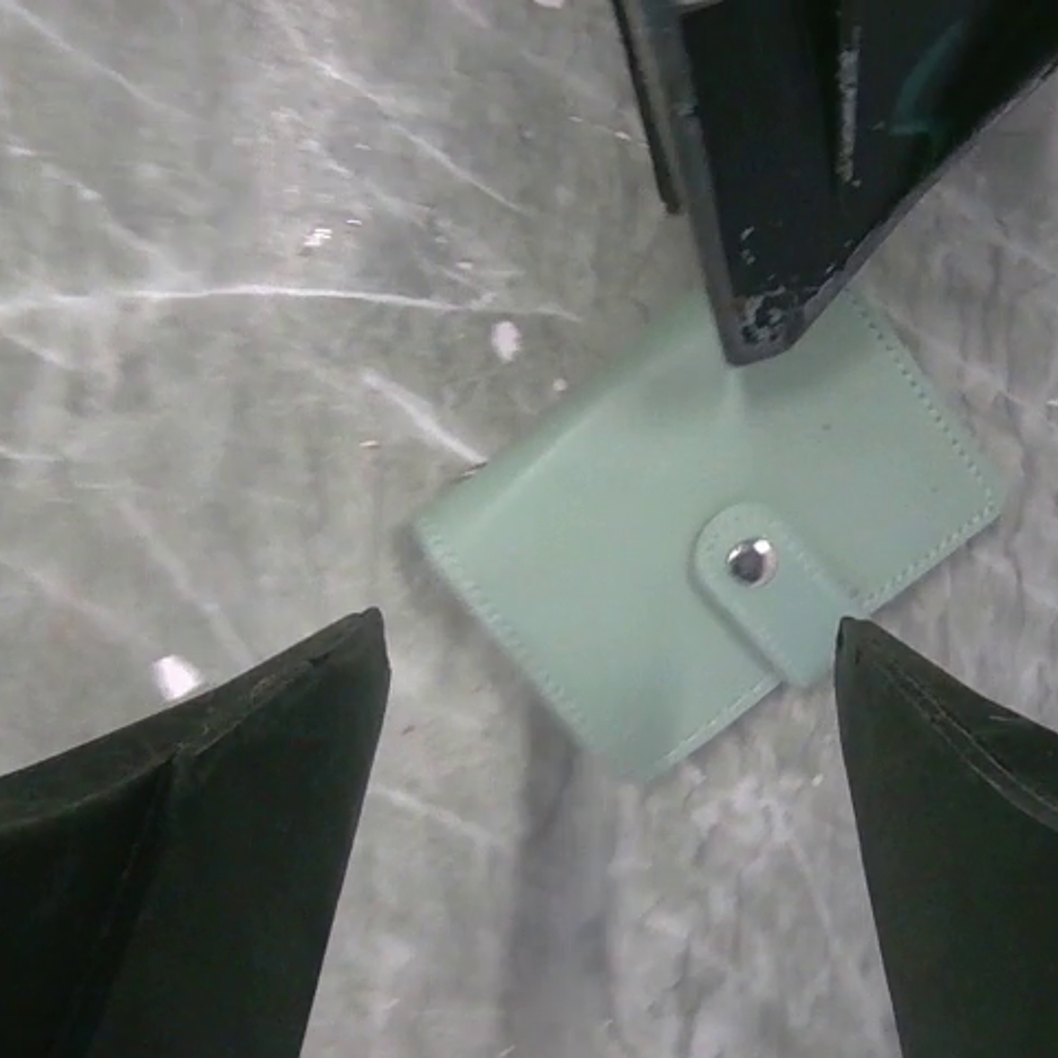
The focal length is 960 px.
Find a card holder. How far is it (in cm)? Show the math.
Pixel: (724, 501)
Edges: (524, 672), (910, 361)
Span in the image = sqrt((910 - 524)^2 + (672 - 361)^2) = 496 px
Real span: about 10.9 cm
Depth = focal length * real span / span in the image = 960 * 10.9 / 496 = 21.1 cm
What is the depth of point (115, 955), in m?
0.075
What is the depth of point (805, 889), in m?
0.227
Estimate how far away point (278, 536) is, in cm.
21.4
